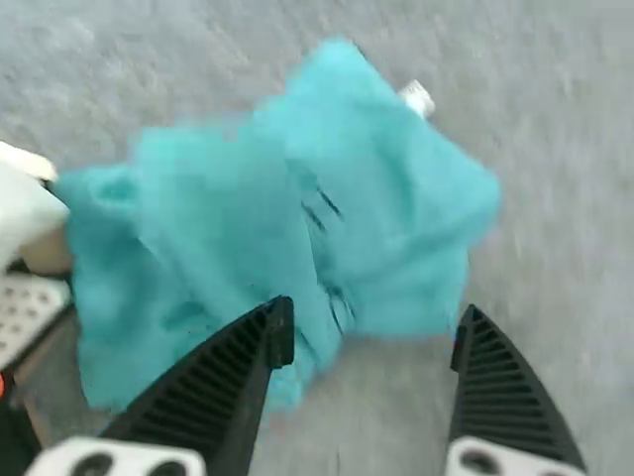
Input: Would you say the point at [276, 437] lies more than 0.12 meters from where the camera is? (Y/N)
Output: Y
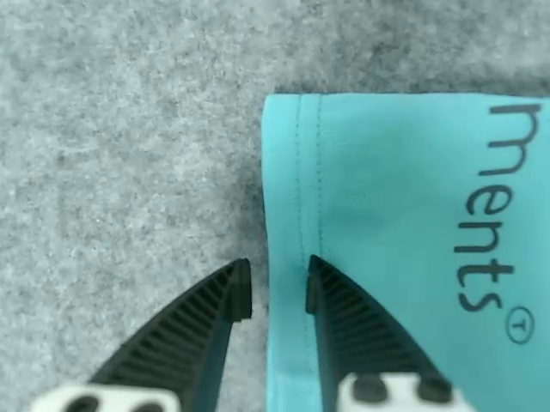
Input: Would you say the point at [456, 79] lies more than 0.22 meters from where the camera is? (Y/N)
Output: N
